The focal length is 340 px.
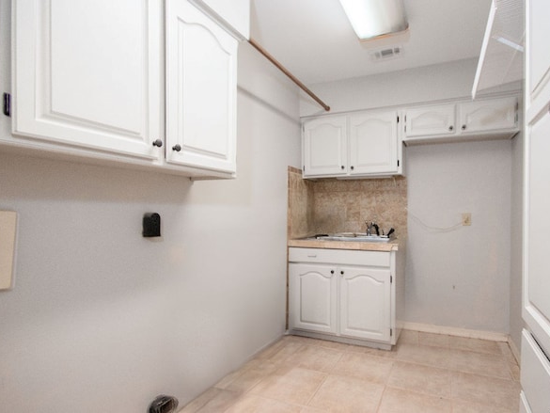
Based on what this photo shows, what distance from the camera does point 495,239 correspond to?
307cm

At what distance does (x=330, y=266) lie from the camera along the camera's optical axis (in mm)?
3014

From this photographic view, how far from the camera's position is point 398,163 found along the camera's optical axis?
10.2 feet

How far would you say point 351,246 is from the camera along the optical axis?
2.93 metres

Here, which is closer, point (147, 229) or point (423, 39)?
point (147, 229)

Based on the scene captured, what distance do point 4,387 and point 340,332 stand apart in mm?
2378

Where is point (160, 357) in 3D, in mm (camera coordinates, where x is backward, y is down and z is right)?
(-1770, 784, -594)

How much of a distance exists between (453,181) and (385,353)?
1710 mm

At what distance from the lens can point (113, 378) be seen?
1521mm

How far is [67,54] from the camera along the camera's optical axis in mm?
1017

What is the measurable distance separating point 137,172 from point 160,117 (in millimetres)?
413

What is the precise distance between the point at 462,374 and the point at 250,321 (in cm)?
153

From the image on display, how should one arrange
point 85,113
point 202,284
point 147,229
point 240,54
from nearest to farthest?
point 85,113 → point 147,229 → point 202,284 → point 240,54

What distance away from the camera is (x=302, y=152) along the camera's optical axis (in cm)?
351

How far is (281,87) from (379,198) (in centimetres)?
147

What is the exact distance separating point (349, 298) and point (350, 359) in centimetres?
50

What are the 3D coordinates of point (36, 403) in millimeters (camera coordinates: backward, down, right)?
(-1240, 711, -864)

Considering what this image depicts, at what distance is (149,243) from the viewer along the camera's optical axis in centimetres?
172

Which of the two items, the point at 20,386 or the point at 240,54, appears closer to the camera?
the point at 20,386

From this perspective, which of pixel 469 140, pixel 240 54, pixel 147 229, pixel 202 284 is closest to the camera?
pixel 147 229

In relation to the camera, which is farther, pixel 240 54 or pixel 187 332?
pixel 240 54

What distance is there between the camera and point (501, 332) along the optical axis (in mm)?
3017

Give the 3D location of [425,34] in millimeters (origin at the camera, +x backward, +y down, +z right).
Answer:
(-2549, -1290, 1129)
